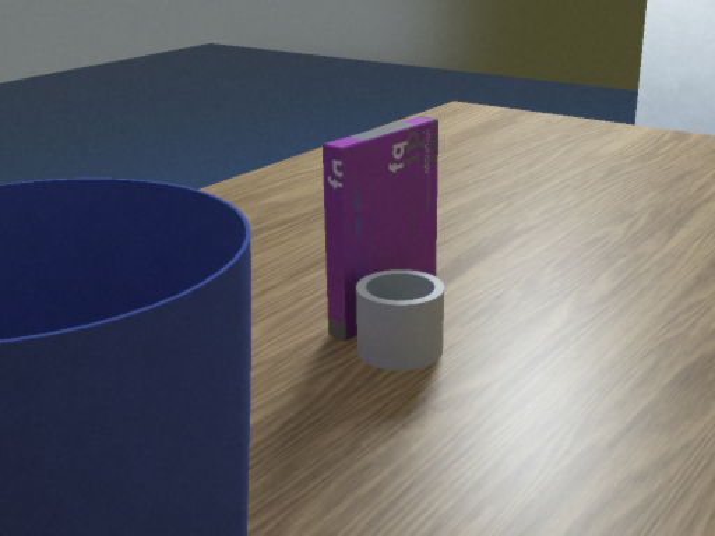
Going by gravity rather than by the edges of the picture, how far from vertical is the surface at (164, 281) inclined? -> about 4 deg
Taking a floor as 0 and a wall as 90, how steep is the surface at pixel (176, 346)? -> about 88 deg
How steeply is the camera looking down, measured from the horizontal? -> about 22 deg
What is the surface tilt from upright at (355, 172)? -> about 0 deg
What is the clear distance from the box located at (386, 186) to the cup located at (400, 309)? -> about 6 mm
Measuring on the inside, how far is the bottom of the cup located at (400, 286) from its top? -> about 32 mm
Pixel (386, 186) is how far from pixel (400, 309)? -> about 74 mm
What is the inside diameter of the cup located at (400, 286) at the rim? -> about 36 mm
